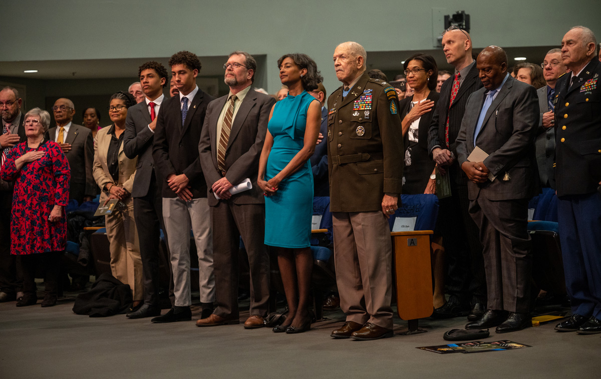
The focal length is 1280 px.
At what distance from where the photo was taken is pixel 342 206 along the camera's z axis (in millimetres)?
7273

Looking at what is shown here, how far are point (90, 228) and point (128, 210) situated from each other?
1804 mm

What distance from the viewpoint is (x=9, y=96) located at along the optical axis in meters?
12.1

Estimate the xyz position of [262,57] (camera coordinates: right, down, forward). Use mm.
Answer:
(-542, -1872, 18187)

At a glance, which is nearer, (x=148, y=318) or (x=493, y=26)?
(x=148, y=318)

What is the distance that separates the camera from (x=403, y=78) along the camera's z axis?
13.3m

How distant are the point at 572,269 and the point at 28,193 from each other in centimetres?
526

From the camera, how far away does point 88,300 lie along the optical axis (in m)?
9.82

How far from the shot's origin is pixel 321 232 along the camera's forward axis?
8.82 m

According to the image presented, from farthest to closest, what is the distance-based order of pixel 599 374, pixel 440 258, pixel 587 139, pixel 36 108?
1. pixel 36 108
2. pixel 440 258
3. pixel 587 139
4. pixel 599 374

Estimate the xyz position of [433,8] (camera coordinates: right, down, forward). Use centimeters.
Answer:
(184, -250, 1772)

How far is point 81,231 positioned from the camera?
485 inches

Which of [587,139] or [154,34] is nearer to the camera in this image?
[587,139]

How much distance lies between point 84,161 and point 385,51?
6143mm

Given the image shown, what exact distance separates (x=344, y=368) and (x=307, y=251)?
1.95 meters

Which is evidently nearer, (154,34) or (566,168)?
(566,168)

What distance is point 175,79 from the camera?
886 centimetres

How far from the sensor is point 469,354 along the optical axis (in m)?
6.12

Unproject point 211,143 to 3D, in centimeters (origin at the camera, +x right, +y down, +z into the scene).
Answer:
(-58, -30, 841)

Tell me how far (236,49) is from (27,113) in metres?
7.11

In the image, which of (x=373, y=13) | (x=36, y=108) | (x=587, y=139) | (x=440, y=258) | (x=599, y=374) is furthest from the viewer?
(x=373, y=13)

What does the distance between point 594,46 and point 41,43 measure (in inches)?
474

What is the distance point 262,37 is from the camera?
17875 mm
